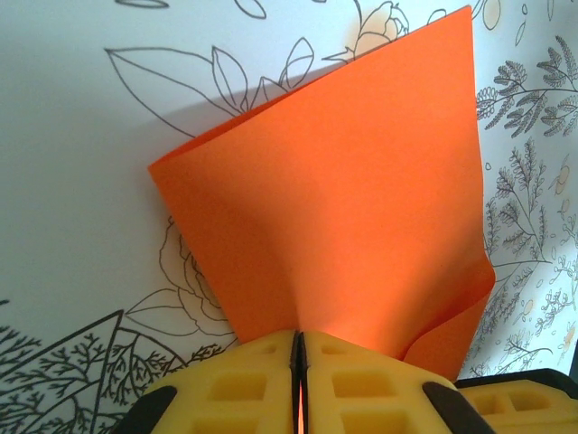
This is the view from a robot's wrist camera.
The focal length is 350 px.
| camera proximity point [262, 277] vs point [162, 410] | point [162, 410] |
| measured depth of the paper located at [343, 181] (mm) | 89 |
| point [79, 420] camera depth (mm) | 68 |
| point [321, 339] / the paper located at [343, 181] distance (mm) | 39 |
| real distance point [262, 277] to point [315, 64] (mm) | 49 |
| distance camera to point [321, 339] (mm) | 83 |
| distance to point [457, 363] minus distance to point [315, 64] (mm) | 66 |
